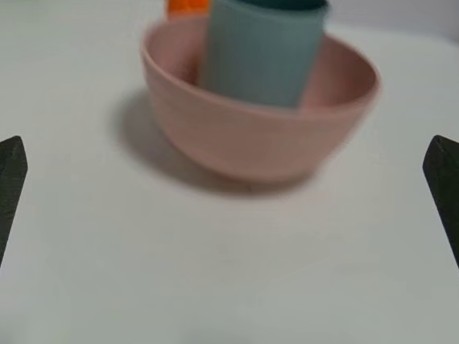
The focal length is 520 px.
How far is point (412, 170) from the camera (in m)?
0.380
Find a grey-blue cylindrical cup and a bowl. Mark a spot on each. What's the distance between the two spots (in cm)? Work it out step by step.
Grey-blue cylindrical cup: at (254, 22), depth ≈ 28.9 cm
Bowl: at (258, 142), depth ≈ 28.6 cm
Difference in the image plane ≈ 6.7 cm
Depth difference = 28.9 − 28.6 = 0.3 cm
Distance = √(difference in the image plane² + depth difference²) = √(6.7² + 0.3²) = 6.7 cm
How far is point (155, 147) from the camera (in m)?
0.366
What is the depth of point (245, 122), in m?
0.276
